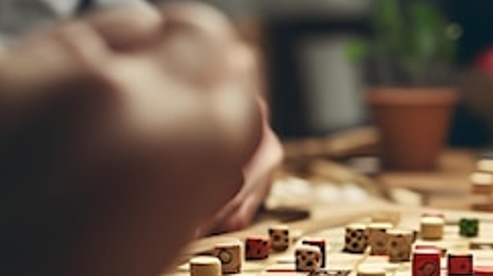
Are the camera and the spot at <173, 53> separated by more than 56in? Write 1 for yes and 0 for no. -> 0
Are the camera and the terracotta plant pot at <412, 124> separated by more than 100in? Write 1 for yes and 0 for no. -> 0
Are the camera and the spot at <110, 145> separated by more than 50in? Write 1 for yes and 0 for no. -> 0
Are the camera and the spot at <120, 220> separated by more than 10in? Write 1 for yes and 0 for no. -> 1
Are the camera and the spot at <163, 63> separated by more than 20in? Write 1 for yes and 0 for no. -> 1
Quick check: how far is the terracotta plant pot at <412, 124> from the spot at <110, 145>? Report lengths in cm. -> 98.4
